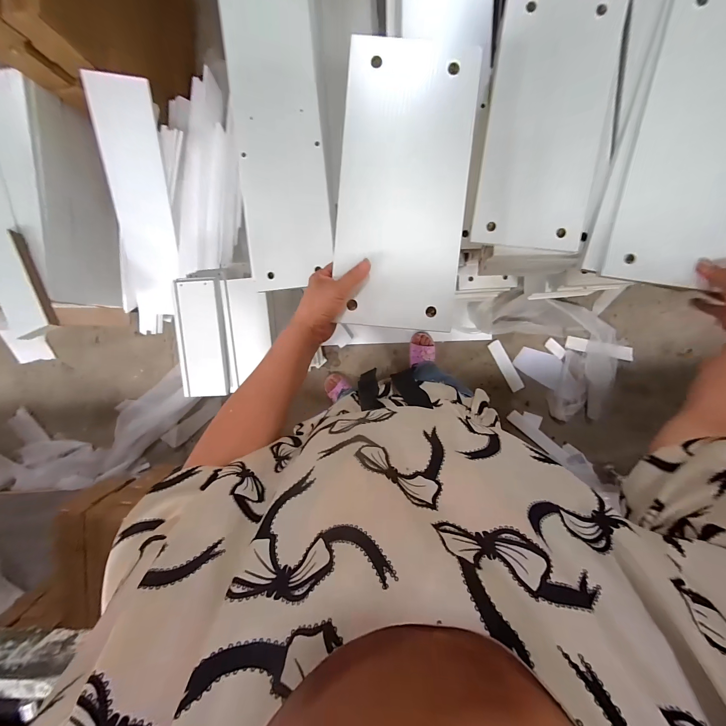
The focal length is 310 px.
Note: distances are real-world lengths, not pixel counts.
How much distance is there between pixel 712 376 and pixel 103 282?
5.440ft

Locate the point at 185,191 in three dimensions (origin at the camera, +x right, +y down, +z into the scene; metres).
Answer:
(-0.603, -0.581, 1.038)

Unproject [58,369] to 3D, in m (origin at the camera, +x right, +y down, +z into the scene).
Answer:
(-1.438, 0.032, 1.448)

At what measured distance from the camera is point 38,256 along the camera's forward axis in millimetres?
937

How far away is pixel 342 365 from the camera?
1.311 m

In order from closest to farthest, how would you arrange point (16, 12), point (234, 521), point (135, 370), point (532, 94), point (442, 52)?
point (234, 521) → point (442, 52) → point (532, 94) → point (16, 12) → point (135, 370)

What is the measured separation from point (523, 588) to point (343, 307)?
1.079ft

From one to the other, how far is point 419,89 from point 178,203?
0.970m

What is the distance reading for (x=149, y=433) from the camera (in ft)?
4.669

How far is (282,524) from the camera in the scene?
186 millimetres

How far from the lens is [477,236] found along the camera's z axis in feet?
1.584

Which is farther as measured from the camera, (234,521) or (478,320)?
(478,320)

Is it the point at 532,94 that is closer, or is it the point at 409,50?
the point at 409,50

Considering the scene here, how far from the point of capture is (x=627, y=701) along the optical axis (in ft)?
0.397

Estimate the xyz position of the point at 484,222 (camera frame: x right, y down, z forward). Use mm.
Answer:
(190, -220, 479)

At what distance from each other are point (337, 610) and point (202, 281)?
0.830 meters

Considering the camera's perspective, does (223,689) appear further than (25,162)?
No

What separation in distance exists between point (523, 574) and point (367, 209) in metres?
0.405

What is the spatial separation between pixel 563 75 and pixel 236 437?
0.672m

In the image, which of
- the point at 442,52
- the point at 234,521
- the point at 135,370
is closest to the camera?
the point at 234,521

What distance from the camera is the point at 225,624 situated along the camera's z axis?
0.143 m

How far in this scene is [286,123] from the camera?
0.576 meters

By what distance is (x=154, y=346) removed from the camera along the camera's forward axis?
4.388 ft
